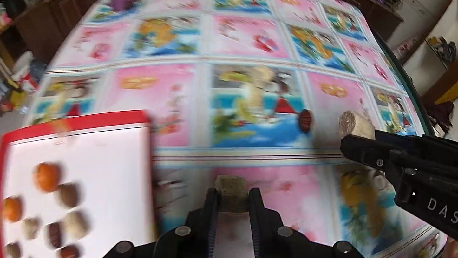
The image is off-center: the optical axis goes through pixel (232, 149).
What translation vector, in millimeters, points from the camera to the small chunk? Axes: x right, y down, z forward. (0, 29, 112)
